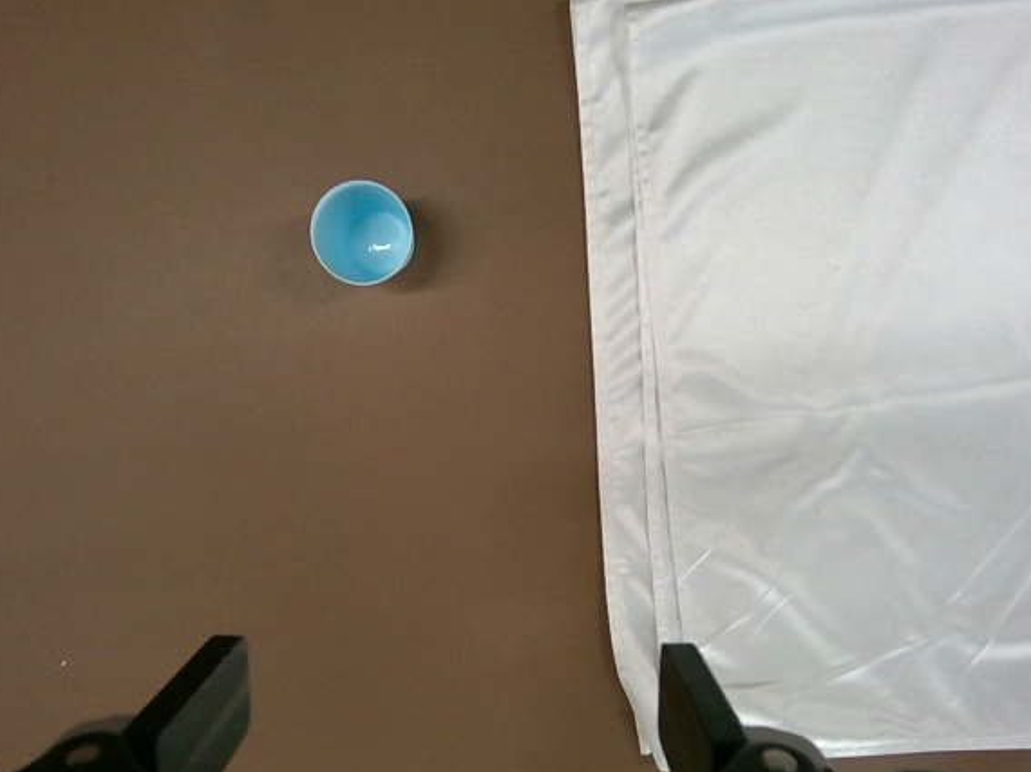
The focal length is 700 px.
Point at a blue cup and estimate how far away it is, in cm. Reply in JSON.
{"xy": [362, 226], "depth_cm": 57.7}
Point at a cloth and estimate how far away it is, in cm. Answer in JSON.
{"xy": [829, 172], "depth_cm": 58.4}
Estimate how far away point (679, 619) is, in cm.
64.1
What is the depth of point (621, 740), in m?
0.660
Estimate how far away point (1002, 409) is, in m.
0.610
